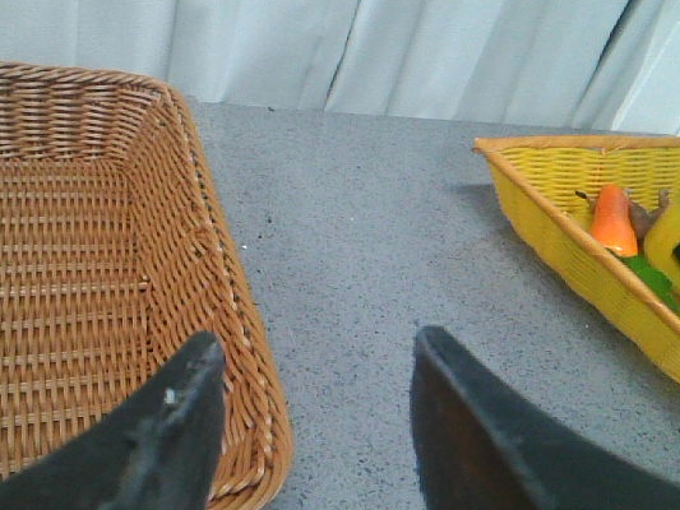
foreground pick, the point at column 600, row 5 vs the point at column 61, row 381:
The point at column 61, row 381.
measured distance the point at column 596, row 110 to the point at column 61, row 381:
72.0 centimeters.
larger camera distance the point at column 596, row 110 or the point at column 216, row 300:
The point at column 596, row 110.
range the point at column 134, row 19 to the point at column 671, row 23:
61.2 centimeters.
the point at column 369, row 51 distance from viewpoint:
61.5 centimeters.
